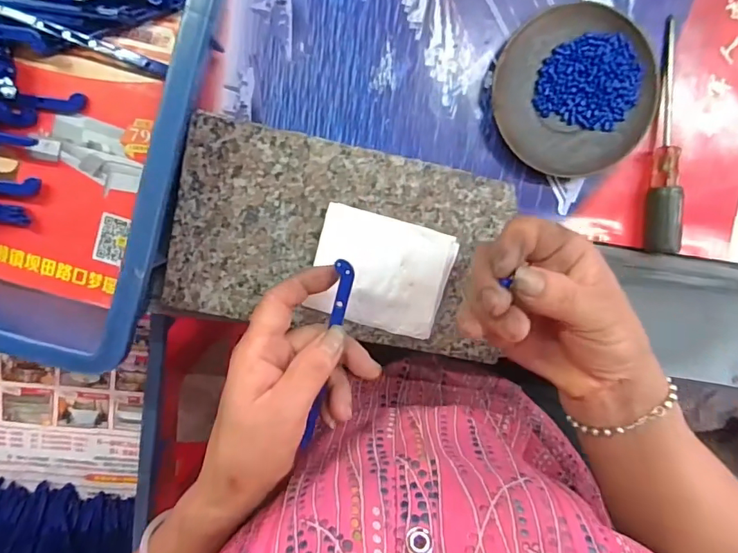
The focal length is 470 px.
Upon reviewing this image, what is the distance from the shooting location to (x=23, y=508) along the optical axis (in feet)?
1.77

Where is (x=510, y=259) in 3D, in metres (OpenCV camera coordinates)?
(0.067, -0.008, 0.224)

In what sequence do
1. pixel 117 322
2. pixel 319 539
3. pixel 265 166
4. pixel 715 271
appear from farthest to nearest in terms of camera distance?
pixel 715 271 > pixel 265 166 > pixel 117 322 > pixel 319 539

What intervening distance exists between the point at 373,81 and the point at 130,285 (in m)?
0.21

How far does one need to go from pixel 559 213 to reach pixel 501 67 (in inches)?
4.54

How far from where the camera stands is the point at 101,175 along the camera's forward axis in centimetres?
33.3

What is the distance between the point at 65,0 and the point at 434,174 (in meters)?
0.27

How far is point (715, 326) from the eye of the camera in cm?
37.5

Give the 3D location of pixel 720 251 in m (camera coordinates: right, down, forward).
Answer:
(0.273, -0.020, 0.367)

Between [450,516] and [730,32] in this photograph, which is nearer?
[450,516]

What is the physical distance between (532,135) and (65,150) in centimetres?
33.1

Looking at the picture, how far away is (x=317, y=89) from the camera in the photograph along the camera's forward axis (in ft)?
1.11

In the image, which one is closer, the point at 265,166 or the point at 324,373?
the point at 324,373

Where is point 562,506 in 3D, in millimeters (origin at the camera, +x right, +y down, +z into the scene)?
(109, 130, 268)

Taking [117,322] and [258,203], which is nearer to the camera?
[117,322]

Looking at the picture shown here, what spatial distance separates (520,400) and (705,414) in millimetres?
885

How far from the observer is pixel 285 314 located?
0.950 ft

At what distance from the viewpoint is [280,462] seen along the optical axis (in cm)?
26.9

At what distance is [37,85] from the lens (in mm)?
320

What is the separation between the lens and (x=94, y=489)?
1.823ft

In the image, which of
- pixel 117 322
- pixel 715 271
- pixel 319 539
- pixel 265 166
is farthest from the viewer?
pixel 715 271

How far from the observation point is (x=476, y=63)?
0.34 m

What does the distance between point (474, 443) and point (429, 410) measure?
0.04 metres
